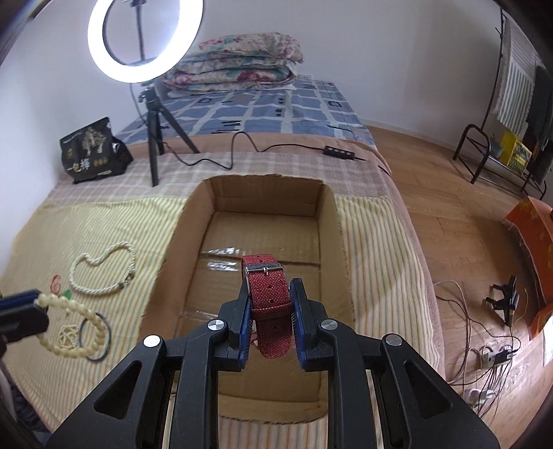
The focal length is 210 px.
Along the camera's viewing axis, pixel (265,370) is 17.2 cm out.
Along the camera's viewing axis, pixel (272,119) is 61.1 cm out.
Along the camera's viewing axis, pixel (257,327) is 9.9 cm out.
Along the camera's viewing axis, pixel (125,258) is 26.1 cm out.
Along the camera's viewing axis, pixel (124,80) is 25.2 cm out.
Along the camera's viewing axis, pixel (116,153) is 38.1 cm out.
